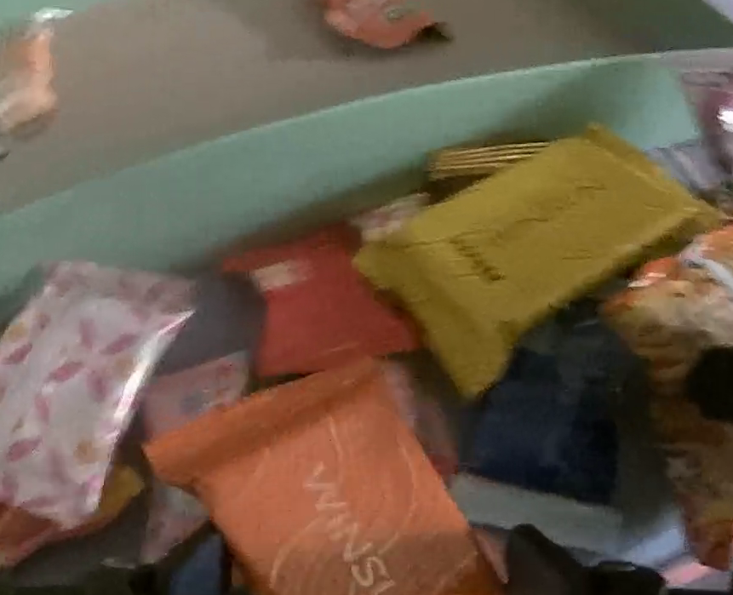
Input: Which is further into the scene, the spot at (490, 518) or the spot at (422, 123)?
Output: the spot at (422, 123)
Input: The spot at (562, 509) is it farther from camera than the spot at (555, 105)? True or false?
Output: false
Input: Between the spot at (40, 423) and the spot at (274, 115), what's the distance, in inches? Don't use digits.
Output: seven inches
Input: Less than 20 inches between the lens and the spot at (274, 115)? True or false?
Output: true
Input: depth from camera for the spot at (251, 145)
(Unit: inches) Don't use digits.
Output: eight inches
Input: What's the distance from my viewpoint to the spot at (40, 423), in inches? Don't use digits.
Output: six inches
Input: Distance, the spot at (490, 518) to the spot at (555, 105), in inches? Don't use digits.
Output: six inches
